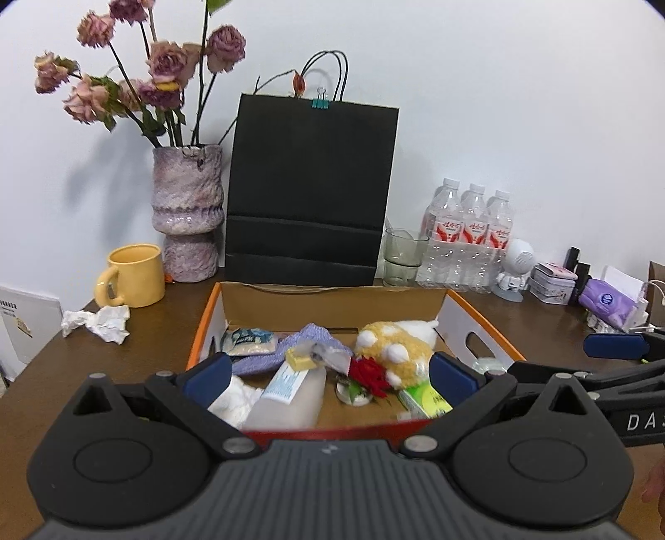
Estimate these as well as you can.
Operator: So which is further, the yellow-and-white plush toy seen at column 395, row 347 or the open cardboard box seen at column 333, row 297?
Robot: open cardboard box
Operator: Distance, the black paper bag seen at column 310, row 191 to the white tube seen at column 291, row 395? Give it in cm. Just the number.
Robot: 33.3
Operator: What's the camera depth reading for the green packet seen at column 428, row 401? Give it in cm. Just the number.
Robot: 28.9
Operator: How much more remote from the camera is the crumpled tissue seen at column 98, row 322 than the red flower seen at column 370, row 376? Give it in cm. Just the number.
Robot: 4.9
Operator: the depth at the purple cloth seen at column 258, row 363? Give it in cm. Just the number.
Robot: 32.3
Operator: Guess how far the spot at column 408, row 97 is from the lens. Give it in cm. Just the number.
Robot: 50.8
